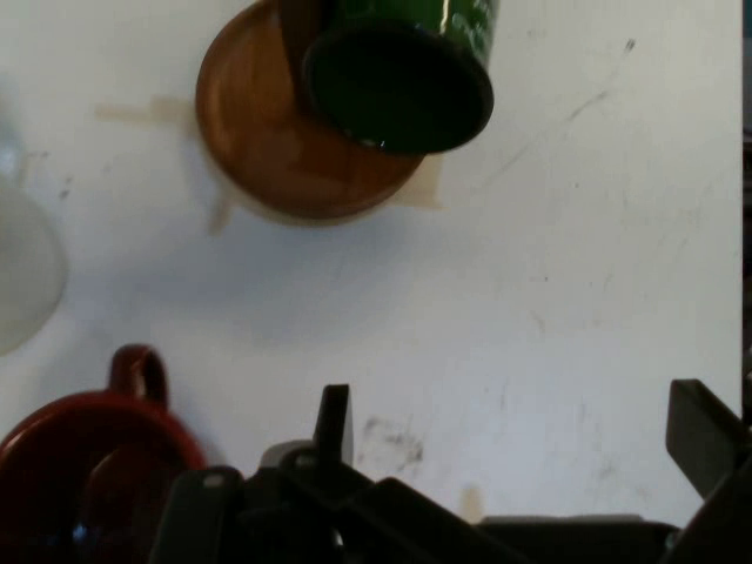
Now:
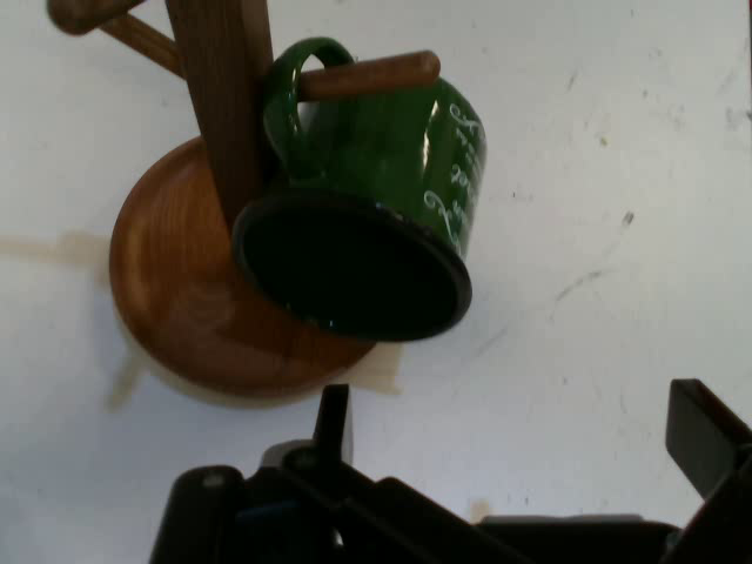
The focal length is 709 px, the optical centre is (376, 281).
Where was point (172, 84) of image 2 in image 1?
out of view
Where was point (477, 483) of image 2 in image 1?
[507, 268]
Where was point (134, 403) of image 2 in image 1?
[230, 226]
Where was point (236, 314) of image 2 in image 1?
[302, 152]
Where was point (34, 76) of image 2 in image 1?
out of view
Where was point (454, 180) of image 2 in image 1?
[475, 5]
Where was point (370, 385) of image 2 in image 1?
[416, 202]
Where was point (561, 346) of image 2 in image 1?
[573, 157]
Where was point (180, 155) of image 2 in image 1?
[239, 22]
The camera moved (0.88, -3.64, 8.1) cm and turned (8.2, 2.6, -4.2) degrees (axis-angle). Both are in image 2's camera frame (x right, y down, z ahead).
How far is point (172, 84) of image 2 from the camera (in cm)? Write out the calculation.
Match in image 1: out of view, so can't triangulate
Depth ≈ 41.8 cm
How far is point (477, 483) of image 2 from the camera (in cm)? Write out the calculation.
Match in image 1: (507, 268)
Lens distortion: small
With the camera's turn undone = (507, 268) rotated by (-8.2, -2.6, 4.2) degrees = (472, 378)
Parallax in y = 378 − 483 = -105 px
Pixels from centre = 378 − 281 = 97 px
Depth = (focal length × move down − pixels from centre × move ahead) / parallax = (709 × (-3.64) − 97 × 8.1) / (-105) = (-2580.76 − 785.7) / (-105) = -3366.46 / (-105) = 32.1 cm
